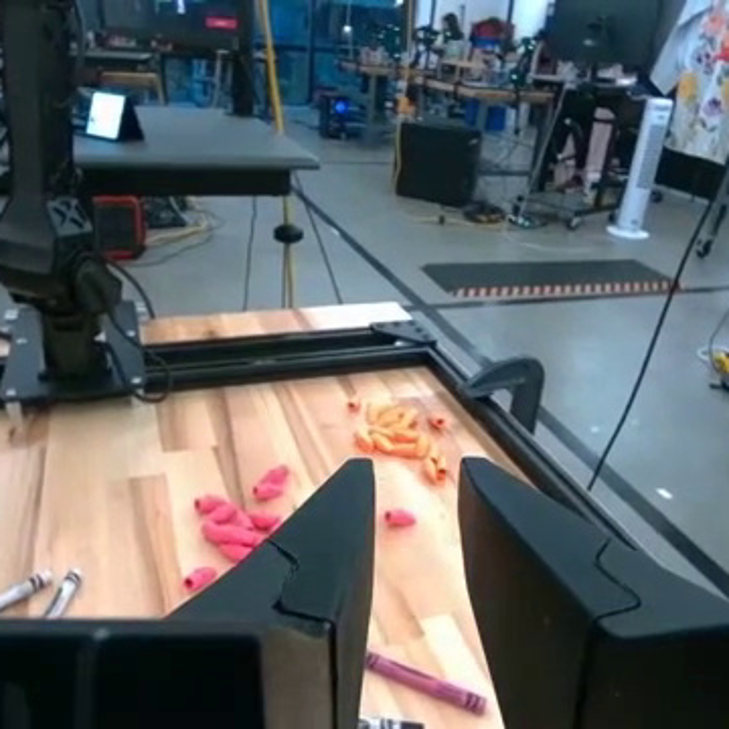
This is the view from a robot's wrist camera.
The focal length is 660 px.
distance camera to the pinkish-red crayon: 15 inches.
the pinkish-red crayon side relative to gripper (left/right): Right.
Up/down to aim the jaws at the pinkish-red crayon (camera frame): Down.
